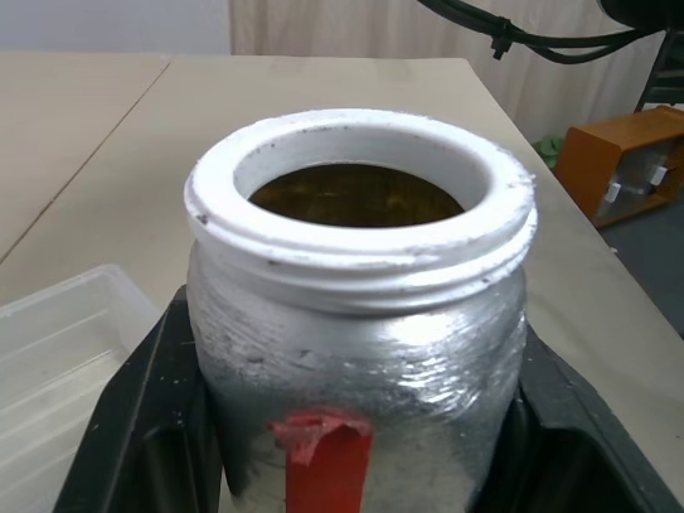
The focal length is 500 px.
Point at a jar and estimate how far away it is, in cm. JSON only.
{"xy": [365, 299], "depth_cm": 5.1}
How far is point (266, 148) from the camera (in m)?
0.068
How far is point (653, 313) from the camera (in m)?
0.252
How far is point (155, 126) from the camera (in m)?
0.450
